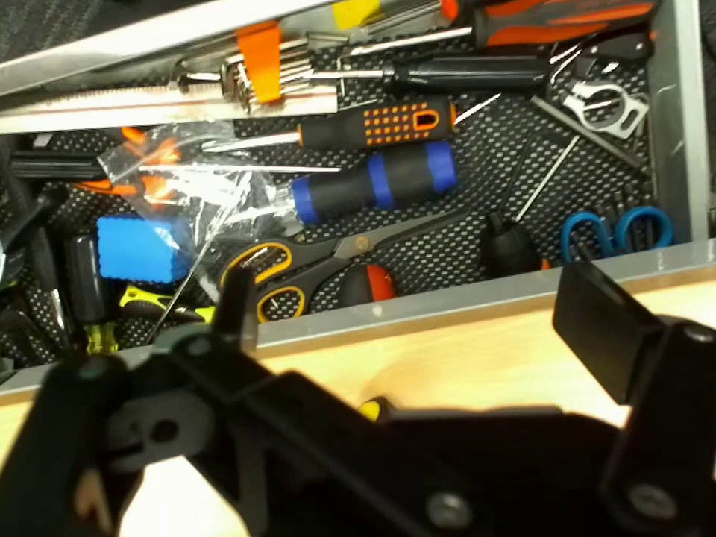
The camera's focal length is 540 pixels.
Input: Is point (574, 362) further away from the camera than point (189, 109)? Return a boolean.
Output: false
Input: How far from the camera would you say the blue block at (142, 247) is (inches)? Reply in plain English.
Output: Its depth is about 15.1 inches.
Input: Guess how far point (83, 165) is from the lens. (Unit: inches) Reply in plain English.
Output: Roughly 14.8 inches from the viewpoint.
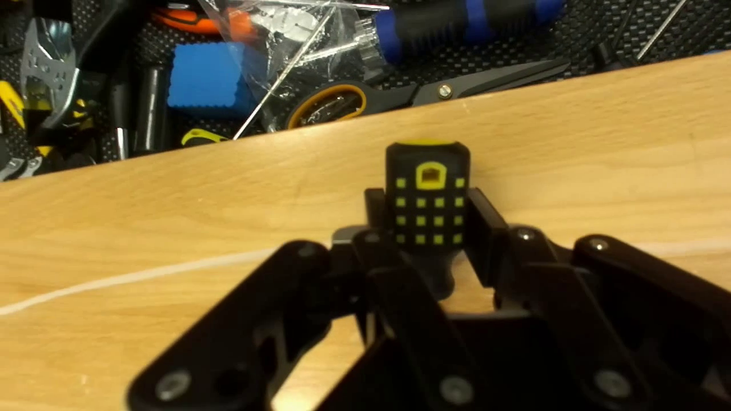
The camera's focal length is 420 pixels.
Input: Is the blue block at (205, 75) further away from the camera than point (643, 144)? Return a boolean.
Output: true
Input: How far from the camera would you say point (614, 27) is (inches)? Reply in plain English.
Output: Its depth is about 10.6 inches.
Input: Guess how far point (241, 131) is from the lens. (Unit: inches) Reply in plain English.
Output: Roughly 11.6 inches from the viewpoint.
